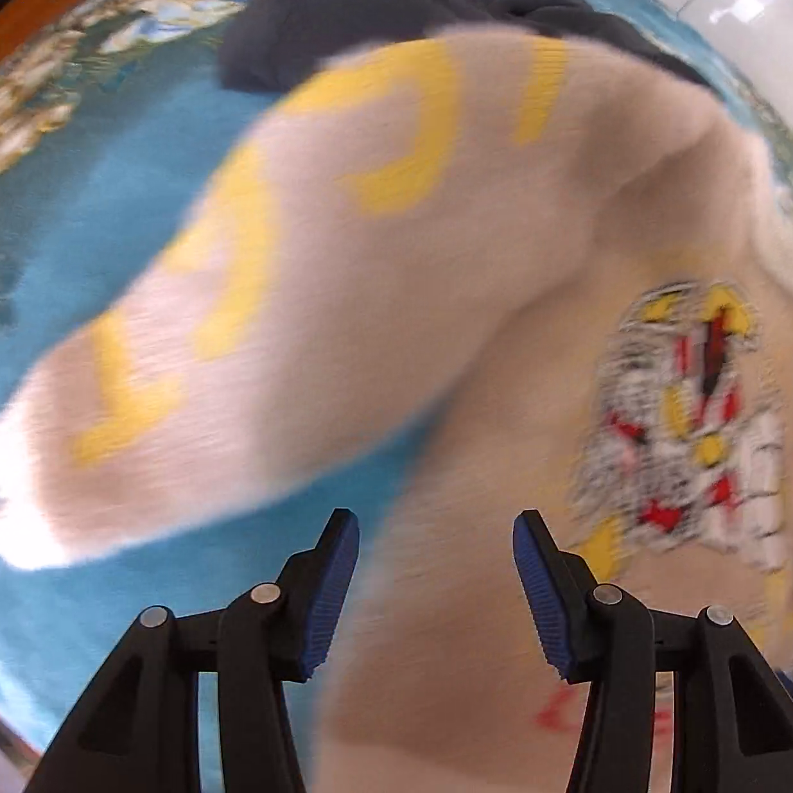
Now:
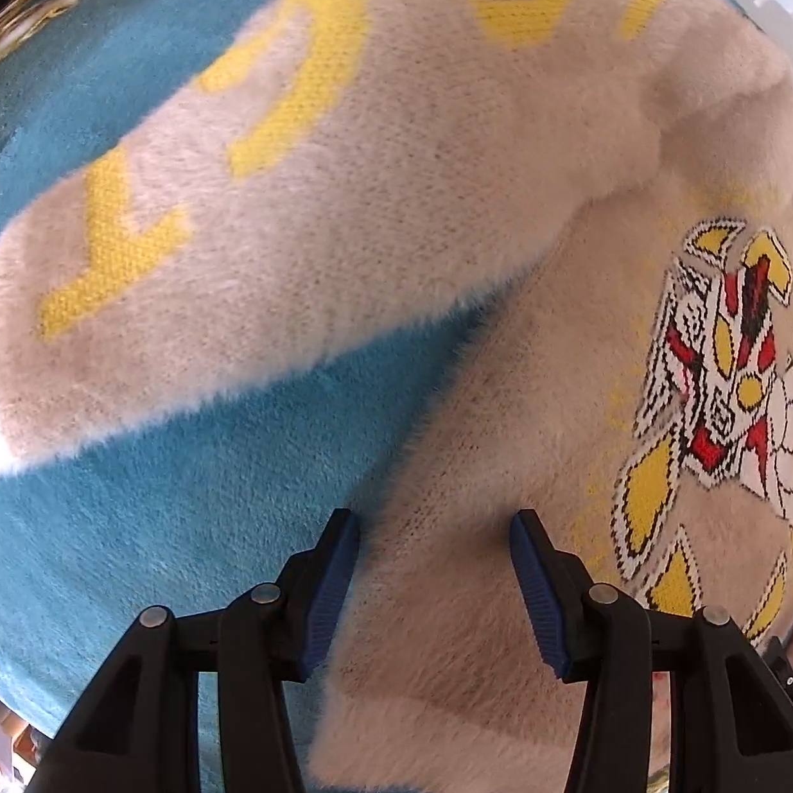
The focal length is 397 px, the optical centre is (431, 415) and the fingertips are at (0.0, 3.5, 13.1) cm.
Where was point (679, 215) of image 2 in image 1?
[617, 294]
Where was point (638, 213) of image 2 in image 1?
[570, 306]
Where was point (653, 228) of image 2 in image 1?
[588, 316]
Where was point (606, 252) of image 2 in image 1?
[535, 355]
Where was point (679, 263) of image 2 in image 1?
[619, 343]
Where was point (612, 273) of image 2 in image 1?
[542, 375]
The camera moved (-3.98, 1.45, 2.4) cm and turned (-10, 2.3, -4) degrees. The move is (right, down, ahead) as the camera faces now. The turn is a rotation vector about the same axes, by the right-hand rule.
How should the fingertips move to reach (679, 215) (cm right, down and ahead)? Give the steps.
Same point in image 1: (617, 294)
Lens distortion: too large to triangulate
Estimated depth ≈ 15.2 cm
Right of the camera ≈ 12.5 cm
Down from the camera ≈ -10.1 cm
Offset = (right, down, depth) − fingertips = (12.5, -10.1, 15.2) − (0.0, 3.5, 13.1) = (12.5, -13.6, 2.1) cm
If I closed now, would that point be between the fingertips? no
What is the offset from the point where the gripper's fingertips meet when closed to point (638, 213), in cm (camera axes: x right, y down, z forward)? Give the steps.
Same point in image 1: (570, 306)
Lens distortion: too large to triangulate
Estimated depth ≈ 14.7 cm
Right of the camera ≈ 9.5 cm
Down from the camera ≈ -9.3 cm
Offset = (right, down, depth) − fingertips = (9.5, -9.3, 14.7) − (0.0, 3.5, 13.1) = (9.5, -12.8, 1.6) cm
If I closed now, would that point be between the fingertips? no
